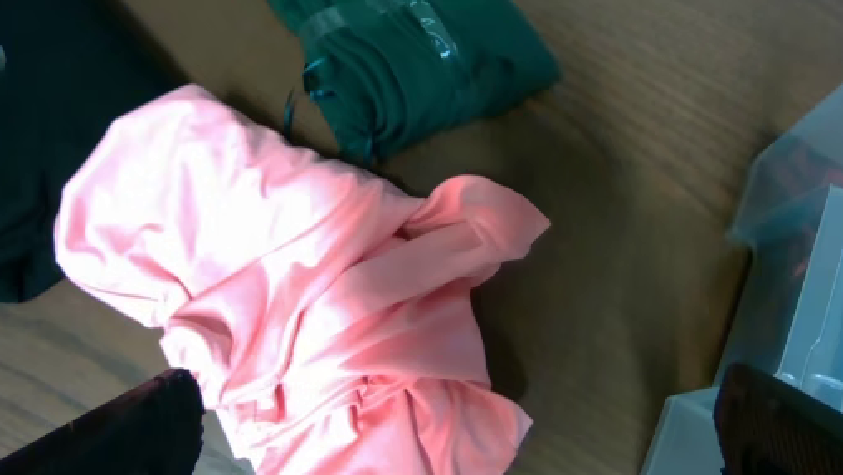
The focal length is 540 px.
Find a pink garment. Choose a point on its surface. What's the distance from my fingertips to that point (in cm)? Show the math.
Where the fingertips would meet: pixel (440, 394), depth ≈ 9.5 cm
Pink garment: pixel (301, 271), depth ≈ 25.0 cm
Forward = object depth - fingertip depth = 25.0 - 9.5 = 15.5 cm
Right of the fingertips ≈ -6.6 cm
Down from the fingertips ≈ -0.2 cm
Total distance = sqrt(forward^2 + right^2 + down^2) = sqrt(15.5^2 + (-6.6)^2 + (-0.2)^2) = 16.8 cm
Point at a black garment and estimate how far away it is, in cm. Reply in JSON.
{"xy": [5, 135], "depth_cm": 25.2}
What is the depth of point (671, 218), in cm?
32.5
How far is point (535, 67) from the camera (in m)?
0.319
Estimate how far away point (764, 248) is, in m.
0.307
